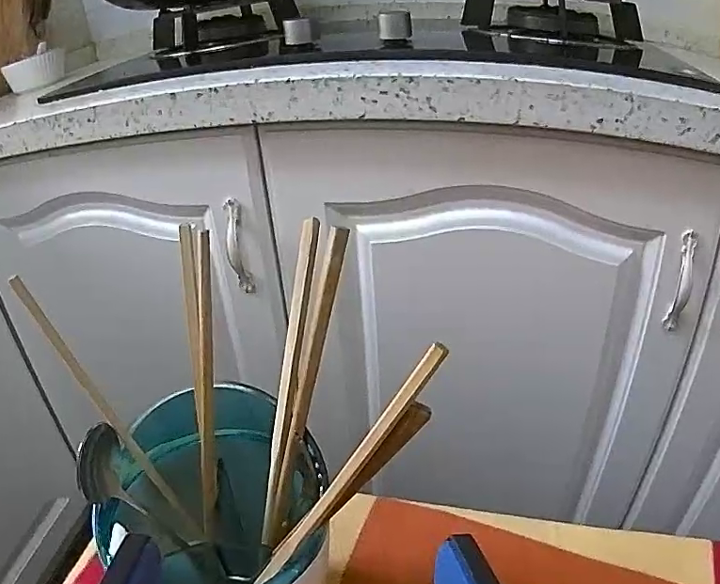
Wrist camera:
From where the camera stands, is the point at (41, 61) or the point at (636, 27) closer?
It looks like the point at (636, 27) is nearer.

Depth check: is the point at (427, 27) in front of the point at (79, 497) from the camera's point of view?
yes

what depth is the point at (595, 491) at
Approximately 67.3 centimeters.

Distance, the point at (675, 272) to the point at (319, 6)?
Roughly 77.6 centimeters.

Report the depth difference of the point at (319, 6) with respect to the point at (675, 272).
My estimate is 47.1 centimeters.

